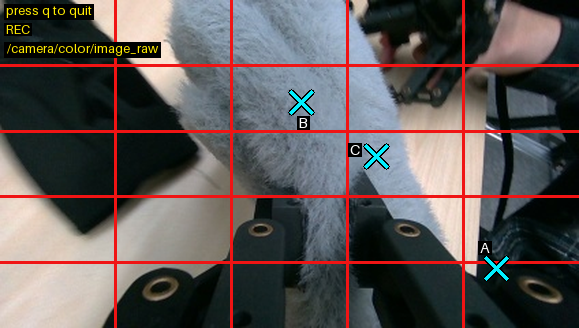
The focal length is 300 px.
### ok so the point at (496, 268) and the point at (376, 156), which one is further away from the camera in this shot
point at (496, 268)

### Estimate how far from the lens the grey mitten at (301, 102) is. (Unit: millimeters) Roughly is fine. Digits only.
89

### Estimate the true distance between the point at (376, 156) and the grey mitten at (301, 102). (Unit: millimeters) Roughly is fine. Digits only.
36

